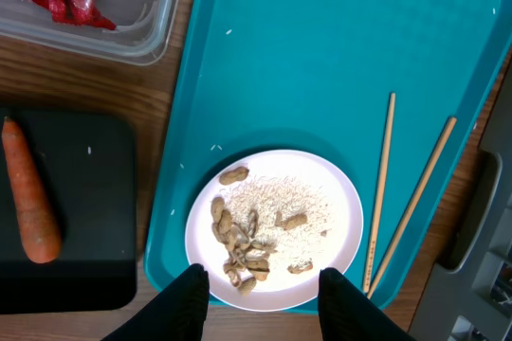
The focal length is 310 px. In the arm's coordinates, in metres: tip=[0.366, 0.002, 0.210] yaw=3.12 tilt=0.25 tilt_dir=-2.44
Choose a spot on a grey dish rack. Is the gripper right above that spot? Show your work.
Grey dish rack: at (494, 298)
Spot straight below the gripper: (220, 143)
Gap right in the picture ≈ 0.285 m
Gap up in the picture ≈ -0.162 m
Picture right, in the arm's axes = (cos(yaw), sin(yaw)) = (cos(3.12), sin(3.12)) = (-1.000, 0.022)
Picture up, in the arm's axes = (-sin(yaw), cos(yaw)) = (-0.022, -1.000)
Move = gap right × picture right + gap up × picture up = 0.285 × (-1.000, 0.022) + (-0.162) × (-0.022, -1.000) = (-0.281, 0.168) m
Goal = tip + move = (0.366, 0.002) + (-0.281, 0.168) = (0.085, 0.170) m
Length of the move = √((-0.281)² + 0.168²) = 0.327 m
Lined up (within 0.02 m)? 0.327 ≥ 0.02, so no
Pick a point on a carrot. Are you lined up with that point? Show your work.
Carrot: at (39, 228)
Spot straight below the gripper: (220, 143)
Gap right in the picture ≈ -0.159 m
Gap up in the picture ≈ -0.065 m
Picture right, in the arm's axes = (cos(yaw), sin(yaw)) = (cos(3.12), sin(3.12)) = (-1.000, 0.022)
Picture up, in the arm's axes = (-sin(yaw), cos(yaw)) = (-0.022, -1.000)
Move = gap right × picture right + gap up × picture up = -0.159 × (-1.000, 0.022) + (-0.065) × (-0.022, -1.000) = (0.160, 0.062) m
Goal = tip + move = (0.366, 0.002) + (0.160, 0.062) = (0.526, 0.064) m
Length of the move = √(0.160² + 0.062²) = 0.172 m
Lined up (within 0.02 m)? 0.172 ≥ 0.02, so no
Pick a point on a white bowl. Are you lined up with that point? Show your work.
White bowl: at (275, 164)
Spot straight below the gripper: (220, 143)
Gap right in the picture ≈ 0.053 m
Gap up in the picture ≈ -0.021 m
Picture right, in the arm's axes = (cos(yaw), sin(yaw)) = (cos(3.12), sin(3.12)) = (-1.000, 0.022)
Picture up, in the arm's axes = (-sin(yaw), cos(yaw)) = (-0.022, -1.000)
Move = gap right × picture right + gap up × picture up = 0.053 × (-1.000, 0.022) + (-0.021) × (-0.022, -1.000) = (-0.053, 0.022) m
Goal = tip + move = (0.366, 0.002) + (-0.053, 0.022) = (0.313, 0.024) m
Length of the move = √((-0.053)² + 0.022²) = 0.057 m
Lined up (within 0.02 m)? 0.057 ≥ 0.02, so no
